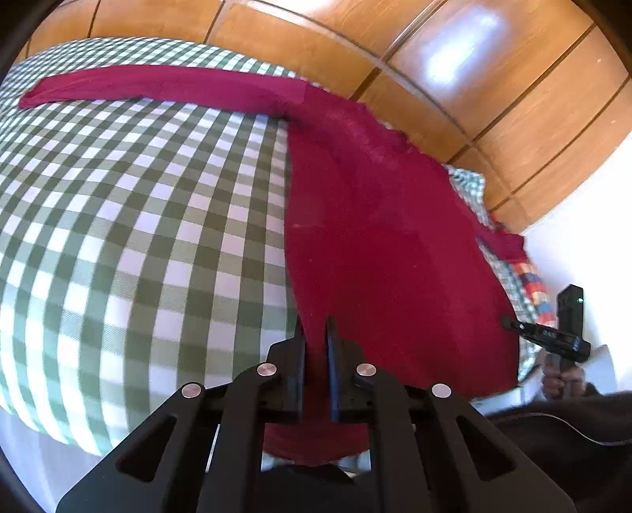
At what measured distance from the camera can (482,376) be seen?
0.190m

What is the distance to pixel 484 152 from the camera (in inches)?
23.55

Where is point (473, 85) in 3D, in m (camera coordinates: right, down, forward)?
(0.426, -0.479, 0.415)

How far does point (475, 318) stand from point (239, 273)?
0.827 ft

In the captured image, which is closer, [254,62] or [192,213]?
[192,213]

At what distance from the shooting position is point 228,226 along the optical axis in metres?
0.152

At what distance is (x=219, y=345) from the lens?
112 millimetres

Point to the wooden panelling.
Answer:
[493, 79]

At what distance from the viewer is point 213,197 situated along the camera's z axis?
0.158 m

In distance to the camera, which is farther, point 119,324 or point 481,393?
point 481,393

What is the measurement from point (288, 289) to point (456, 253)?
0.796 ft

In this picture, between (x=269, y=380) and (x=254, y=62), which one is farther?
(x=254, y=62)

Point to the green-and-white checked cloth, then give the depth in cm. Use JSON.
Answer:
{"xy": [138, 236], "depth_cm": 11.4}

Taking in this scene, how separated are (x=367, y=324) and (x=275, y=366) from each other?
0.091m

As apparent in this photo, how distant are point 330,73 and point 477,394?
2.112 ft

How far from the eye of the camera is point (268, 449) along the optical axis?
0.305 ft

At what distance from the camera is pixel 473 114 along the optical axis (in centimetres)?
49.2

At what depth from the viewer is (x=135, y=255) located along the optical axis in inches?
4.25

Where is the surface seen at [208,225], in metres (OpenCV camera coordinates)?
(-0.069, -0.024, 0.145)
